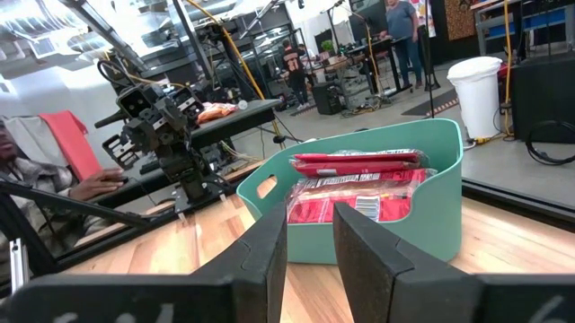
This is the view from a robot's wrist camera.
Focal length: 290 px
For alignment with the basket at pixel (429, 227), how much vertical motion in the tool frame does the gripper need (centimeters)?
10.4 centimeters down
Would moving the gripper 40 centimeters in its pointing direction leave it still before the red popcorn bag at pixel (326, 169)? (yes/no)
no
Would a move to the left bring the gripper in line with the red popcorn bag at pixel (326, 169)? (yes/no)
no
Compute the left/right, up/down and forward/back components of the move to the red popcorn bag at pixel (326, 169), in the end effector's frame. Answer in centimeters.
4.4 centimeters right; 9.0 centimeters down; 26.8 centimeters forward
